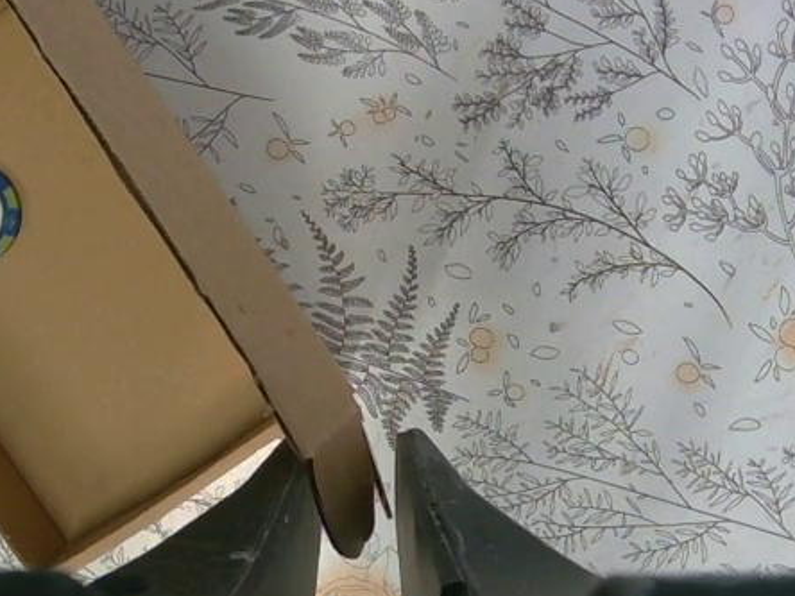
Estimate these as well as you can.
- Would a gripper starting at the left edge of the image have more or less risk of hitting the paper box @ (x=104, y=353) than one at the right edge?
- more
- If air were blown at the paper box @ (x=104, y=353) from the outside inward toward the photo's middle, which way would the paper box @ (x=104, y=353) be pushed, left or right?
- right
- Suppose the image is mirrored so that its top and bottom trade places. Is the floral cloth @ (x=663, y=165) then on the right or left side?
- right
